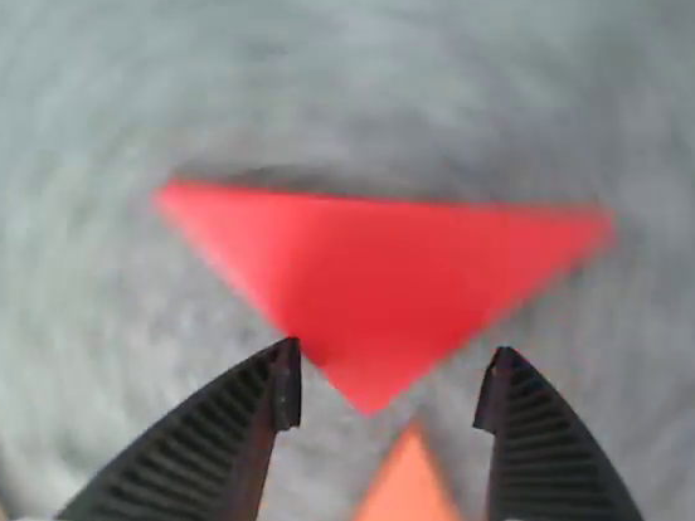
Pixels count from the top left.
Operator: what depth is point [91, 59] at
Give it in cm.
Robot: That's 12 cm.
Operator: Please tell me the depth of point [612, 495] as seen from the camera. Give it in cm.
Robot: Roughly 8 cm.
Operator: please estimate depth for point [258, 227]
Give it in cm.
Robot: 12 cm from the camera.
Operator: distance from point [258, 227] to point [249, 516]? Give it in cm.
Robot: About 5 cm apart.
